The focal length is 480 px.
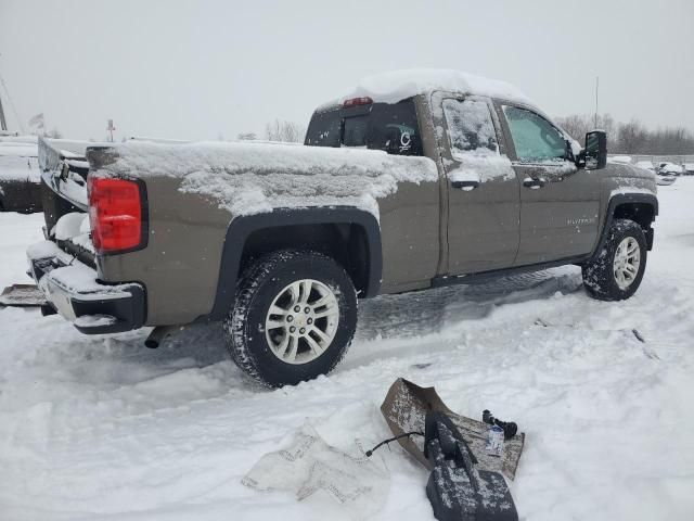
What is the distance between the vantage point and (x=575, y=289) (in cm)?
512

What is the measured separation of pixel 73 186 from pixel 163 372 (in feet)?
4.12

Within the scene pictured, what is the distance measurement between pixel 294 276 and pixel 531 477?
5.00 ft

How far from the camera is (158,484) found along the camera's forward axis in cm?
193

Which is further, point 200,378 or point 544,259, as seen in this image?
point 544,259

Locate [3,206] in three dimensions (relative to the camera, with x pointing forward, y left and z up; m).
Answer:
(7.79, 5.61, 0.88)

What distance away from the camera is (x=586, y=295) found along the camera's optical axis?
487 cm

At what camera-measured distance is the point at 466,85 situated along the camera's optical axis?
3.59 m

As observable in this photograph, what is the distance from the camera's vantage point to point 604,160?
412cm

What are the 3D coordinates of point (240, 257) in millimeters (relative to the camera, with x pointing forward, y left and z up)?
(2570, 576, 15)

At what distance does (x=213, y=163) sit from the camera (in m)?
2.38

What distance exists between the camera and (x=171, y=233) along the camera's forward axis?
2.31 meters

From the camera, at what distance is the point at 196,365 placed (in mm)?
3207

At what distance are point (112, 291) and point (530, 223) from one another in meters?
3.07

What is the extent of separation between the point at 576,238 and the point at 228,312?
3198 mm

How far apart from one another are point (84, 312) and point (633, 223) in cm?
489

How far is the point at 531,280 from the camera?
18.1ft

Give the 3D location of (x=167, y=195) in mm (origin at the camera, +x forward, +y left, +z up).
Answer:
(2266, 853, 307)

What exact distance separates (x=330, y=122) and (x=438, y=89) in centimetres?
109

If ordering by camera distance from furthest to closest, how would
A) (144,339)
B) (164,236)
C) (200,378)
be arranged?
(144,339)
(200,378)
(164,236)

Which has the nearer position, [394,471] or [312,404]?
[394,471]

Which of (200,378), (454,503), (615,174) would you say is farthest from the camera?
(615,174)

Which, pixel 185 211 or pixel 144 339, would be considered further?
pixel 144 339
